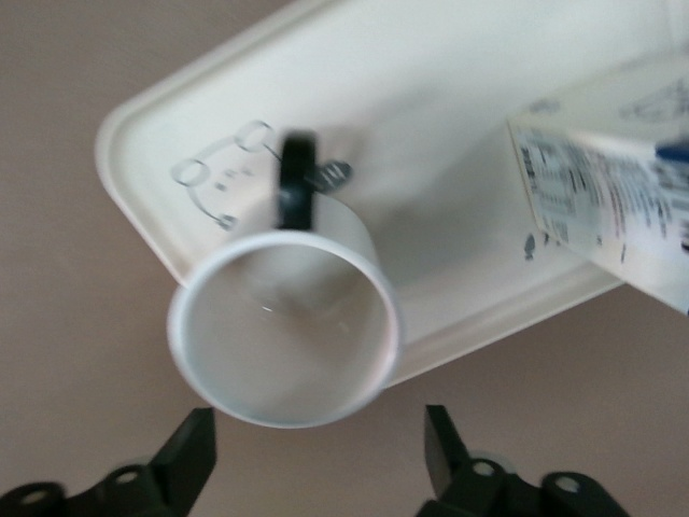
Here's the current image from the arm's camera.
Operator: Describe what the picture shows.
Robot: A white mug with a black handle is tilted at the edge of a white tray with a cartoon animal drawn on it, beside a white printed carton, with two black gripper jaws in the foreground.
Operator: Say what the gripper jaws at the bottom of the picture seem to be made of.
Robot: They look like black plastic or painted metal, with fasteners that appear to be metal.
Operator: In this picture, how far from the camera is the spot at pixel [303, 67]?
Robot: Close to 20.8 centimeters.
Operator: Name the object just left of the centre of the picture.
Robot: It is a white mug with a black handle.
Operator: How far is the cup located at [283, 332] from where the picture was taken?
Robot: The depth is 24.4 centimeters.
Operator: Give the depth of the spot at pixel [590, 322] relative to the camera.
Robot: That's 28.4 centimeters.
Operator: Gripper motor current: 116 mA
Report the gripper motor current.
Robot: The gripper motor current is 116 mA.
